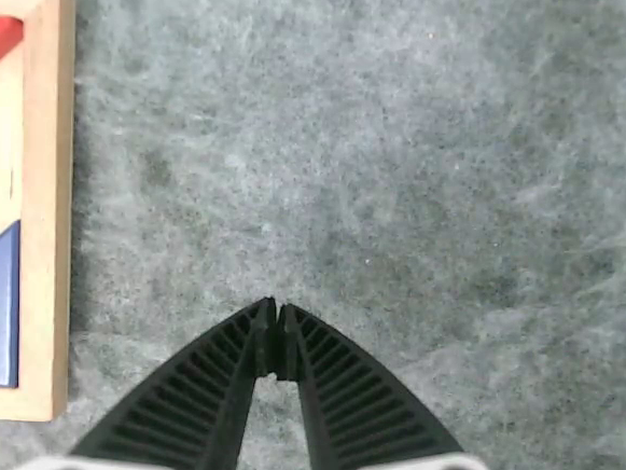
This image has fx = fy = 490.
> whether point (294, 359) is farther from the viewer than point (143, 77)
No.
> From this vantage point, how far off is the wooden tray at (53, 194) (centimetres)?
13.4 cm.
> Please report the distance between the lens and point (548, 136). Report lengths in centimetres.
14.5 cm.
